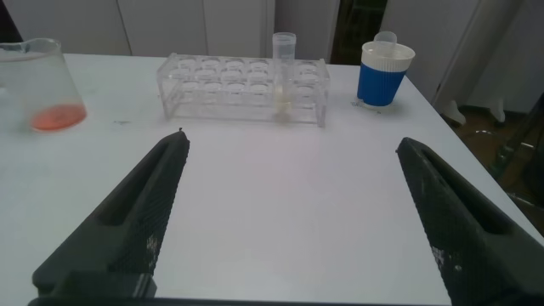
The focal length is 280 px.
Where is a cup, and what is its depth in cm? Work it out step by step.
Position in the image: (386, 58)
Edges: (361, 61), (401, 80)
Size in pixels = √((401 - 361)² + (80 - 61)²) = 44 px
Physical size ≈ 6.8 cm
Depth = focal length × physical size / size in pixels = 280 × 6.8 / 44 = 43.3 cm
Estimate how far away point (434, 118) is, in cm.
44.4
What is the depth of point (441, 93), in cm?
156.2
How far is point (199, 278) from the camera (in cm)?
23.5
